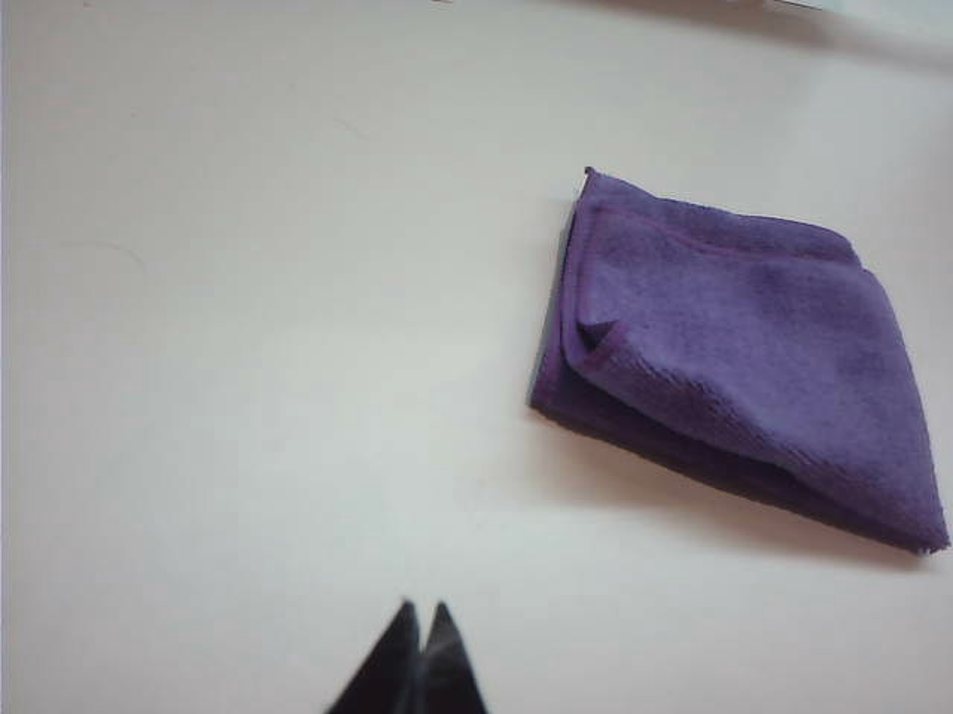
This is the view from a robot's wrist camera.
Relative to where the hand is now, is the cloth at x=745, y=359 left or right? right
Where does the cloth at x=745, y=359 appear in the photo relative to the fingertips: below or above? above
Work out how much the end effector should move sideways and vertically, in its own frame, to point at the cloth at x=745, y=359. 10.9 cm right / 5.1 cm down
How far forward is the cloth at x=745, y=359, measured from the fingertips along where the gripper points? around 17.2 cm
